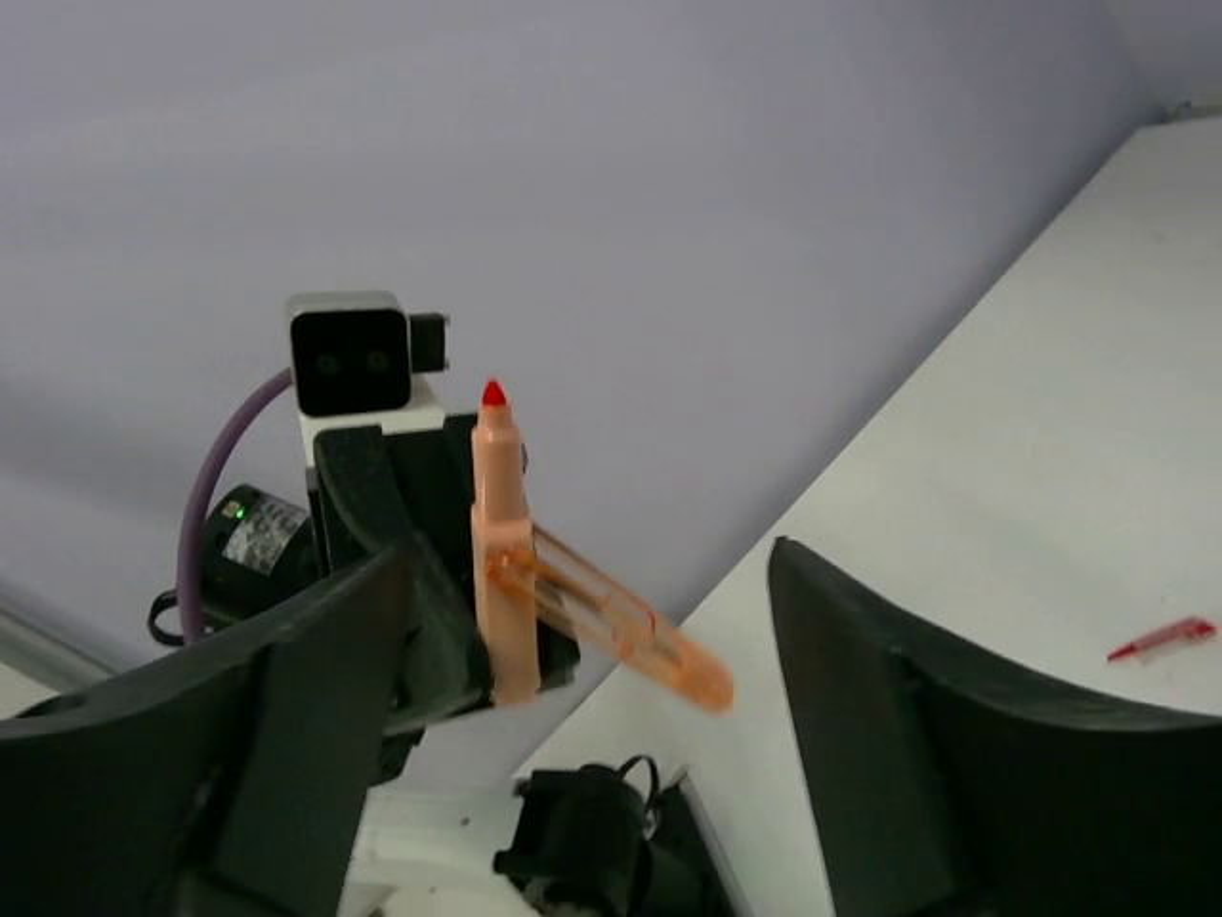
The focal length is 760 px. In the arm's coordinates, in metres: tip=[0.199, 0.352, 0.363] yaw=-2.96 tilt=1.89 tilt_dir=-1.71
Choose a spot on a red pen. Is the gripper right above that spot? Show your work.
Red pen: pixel (1194, 629)
Going straight down, the gripper lands: below the picture
Gap right in the picture: about 0.105 m
Gap up in the picture: about 0.185 m
Picture right, in the arm's axes = (cos(yaw), sin(yaw)) = (cos(-2.96), sin(-2.96)) = (-0.984, -0.181)
Picture up, in the arm's axes = (-sin(yaw), cos(yaw)) = (0.181, -0.984)
Move = gap right * picture right + gap up * picture up = 0.105 * (-0.984, -0.181) + 0.185 * (0.181, -0.984) = (-0.070, -0.201) m
Target = tip + move = (0.199, 0.352) + (-0.070, -0.201) = (0.129, 0.151) m
Distance to move = sqrt((-0.070)^2 + (-0.201)^2) = 0.213 m
Lined up (within 0.02 m)? 0.213 >= 0.02, so no
